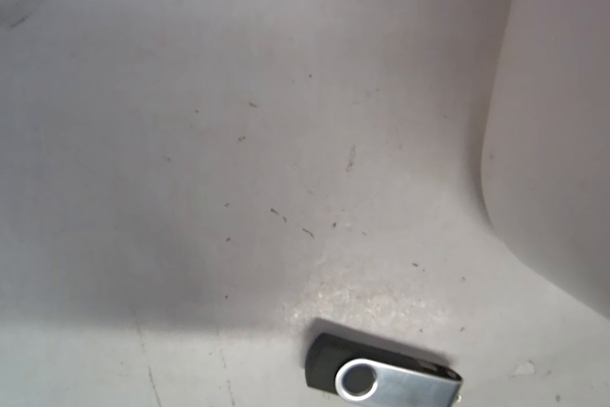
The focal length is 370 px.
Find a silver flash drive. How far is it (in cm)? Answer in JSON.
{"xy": [386, 381], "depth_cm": 12.9}
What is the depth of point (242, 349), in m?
0.134
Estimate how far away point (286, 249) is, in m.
0.126
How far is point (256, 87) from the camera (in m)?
0.113
